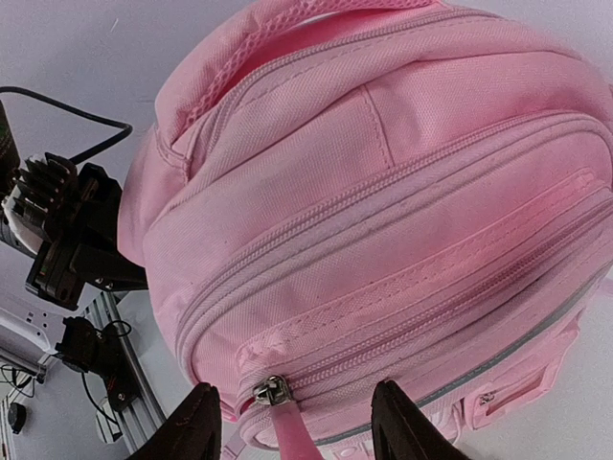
State whether the bag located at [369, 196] appears left or right of the gripper. Reply in plain English.
=> That's right.
In the wrist-mounted camera's picture, how far above or below the tool's aim does the bag appear (inches)? A rough figure will do. Reply in plain English.
=> Estimate: 2in up.
Relative to my gripper, is the metal zip slider located at [273, 392] on the left or the right? Reply in plain English.
=> left
Would the bag remain out ahead of the end effector after it moves 0.9in forward? (Y/N)
=> Y.
